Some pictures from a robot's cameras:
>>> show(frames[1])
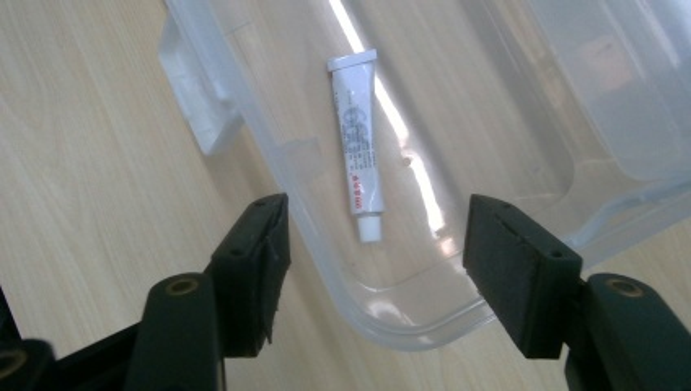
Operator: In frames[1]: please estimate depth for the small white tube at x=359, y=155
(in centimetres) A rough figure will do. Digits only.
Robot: 23
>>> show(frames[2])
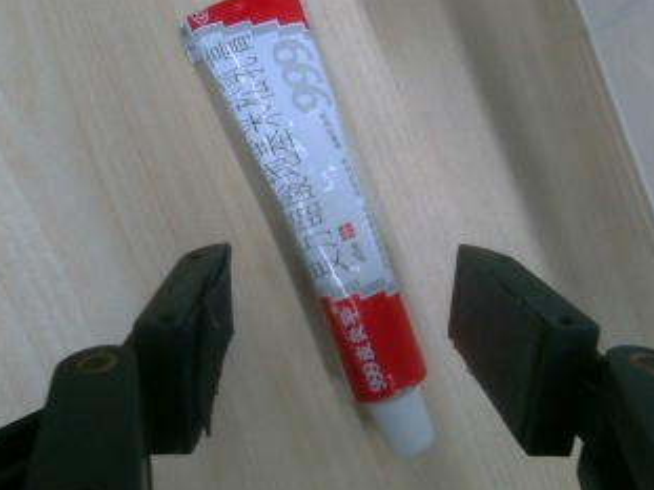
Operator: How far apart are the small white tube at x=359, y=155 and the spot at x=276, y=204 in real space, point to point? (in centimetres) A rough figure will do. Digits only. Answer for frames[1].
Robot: 14
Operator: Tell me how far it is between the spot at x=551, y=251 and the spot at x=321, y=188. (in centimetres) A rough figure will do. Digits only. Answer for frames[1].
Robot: 19
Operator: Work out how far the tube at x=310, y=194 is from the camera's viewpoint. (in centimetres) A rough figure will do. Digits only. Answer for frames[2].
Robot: 11
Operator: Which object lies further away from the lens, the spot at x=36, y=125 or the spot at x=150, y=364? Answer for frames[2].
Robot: spot at x=36, y=125
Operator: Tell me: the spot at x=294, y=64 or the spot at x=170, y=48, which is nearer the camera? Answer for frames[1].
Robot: spot at x=170, y=48
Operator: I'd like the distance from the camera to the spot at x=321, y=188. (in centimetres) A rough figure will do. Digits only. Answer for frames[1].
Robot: 25
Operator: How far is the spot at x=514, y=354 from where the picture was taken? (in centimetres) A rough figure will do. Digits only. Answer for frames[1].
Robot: 24
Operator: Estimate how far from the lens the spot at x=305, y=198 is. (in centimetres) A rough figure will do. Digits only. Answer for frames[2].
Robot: 11
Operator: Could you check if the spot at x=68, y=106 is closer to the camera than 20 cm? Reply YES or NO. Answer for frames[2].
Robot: YES
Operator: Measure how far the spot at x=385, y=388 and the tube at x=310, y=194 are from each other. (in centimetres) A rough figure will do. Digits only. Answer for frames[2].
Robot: 5
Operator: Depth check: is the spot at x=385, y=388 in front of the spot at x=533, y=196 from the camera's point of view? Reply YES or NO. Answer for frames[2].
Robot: YES
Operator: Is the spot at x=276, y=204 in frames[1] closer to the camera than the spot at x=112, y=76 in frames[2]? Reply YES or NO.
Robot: YES
